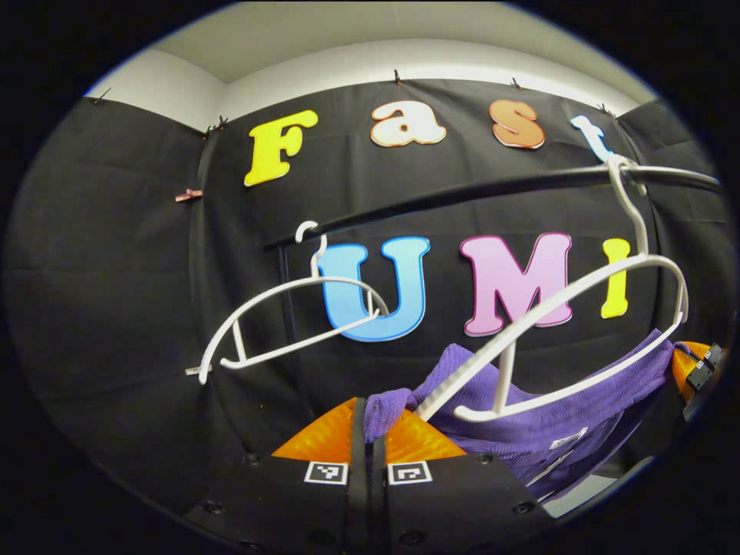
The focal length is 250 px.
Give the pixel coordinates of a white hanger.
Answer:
(569, 338)

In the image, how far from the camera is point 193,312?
739 mm

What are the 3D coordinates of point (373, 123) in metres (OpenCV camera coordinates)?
(0.012, -0.577, 0.668)

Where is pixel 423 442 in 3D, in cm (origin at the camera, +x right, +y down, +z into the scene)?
(2.3, 8.0, 8.2)

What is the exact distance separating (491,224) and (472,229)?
0.189 ft

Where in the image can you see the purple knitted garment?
(553, 409)

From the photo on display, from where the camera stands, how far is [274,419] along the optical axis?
77.3 centimetres

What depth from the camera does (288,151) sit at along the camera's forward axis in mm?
710

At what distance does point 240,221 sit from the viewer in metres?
0.746

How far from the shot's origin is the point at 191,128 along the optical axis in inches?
26.44

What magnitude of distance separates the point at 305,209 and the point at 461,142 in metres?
0.542

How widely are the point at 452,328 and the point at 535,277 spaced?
0.291 m

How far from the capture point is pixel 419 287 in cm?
64.3

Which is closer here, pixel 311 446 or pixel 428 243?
pixel 311 446

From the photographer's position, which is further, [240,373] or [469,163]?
[240,373]

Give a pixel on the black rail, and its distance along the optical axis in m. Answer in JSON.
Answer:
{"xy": [462, 192], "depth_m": 0.194}

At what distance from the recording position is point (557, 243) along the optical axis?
558mm

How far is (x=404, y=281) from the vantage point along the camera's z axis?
0.651 meters

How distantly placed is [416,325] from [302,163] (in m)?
0.672

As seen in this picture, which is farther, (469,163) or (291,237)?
(469,163)
